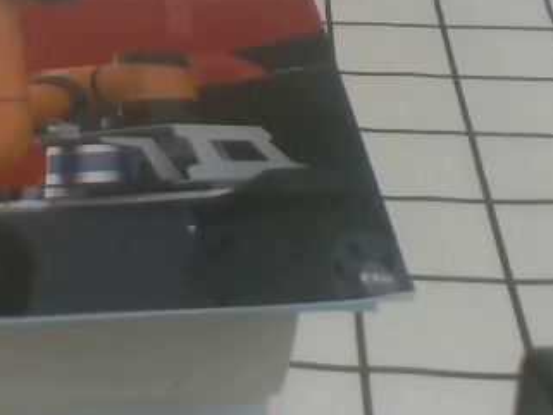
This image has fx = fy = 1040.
From the lens, point 267,145 is about 26.3 centimeters away.
Of point 364,55 and point 372,204, the camera is farther from point 364,55.
Along the camera's viewing axis, point 409,402 is 27.8 centimeters out.
From the viewpoint of this photo, point 26,30 is 29.7 centimeters away.
Looking through the camera, point 273,140 is about 26.5 centimeters away.
Point 104,105 appears at a camera distance of 27.2 centimeters.
The estimated distance from point 364,55 to point 409,402 is 16.9 centimeters.
Straight-line distance, point 26,30 to point 372,204: 11.8 centimeters.
